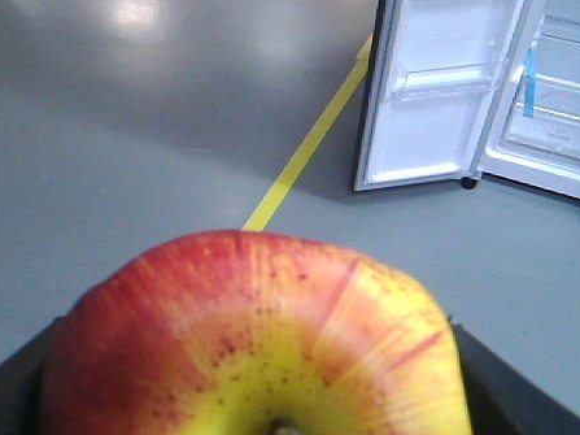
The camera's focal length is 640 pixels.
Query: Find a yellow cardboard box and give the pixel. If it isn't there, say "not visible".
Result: not visible
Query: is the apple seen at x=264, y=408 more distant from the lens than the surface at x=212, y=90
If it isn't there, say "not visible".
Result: No.
